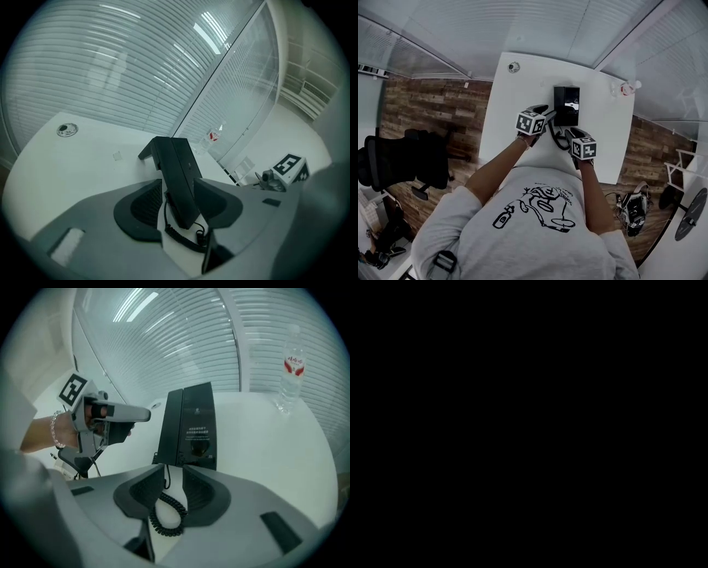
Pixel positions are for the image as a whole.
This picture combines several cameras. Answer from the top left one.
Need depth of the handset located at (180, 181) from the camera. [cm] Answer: 15.2
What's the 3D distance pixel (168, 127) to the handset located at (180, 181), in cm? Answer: 32.5
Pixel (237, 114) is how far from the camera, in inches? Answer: 24.8
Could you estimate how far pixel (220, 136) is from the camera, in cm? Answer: 75.0
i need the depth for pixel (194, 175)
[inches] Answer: 7.2
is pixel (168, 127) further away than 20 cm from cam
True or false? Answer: true
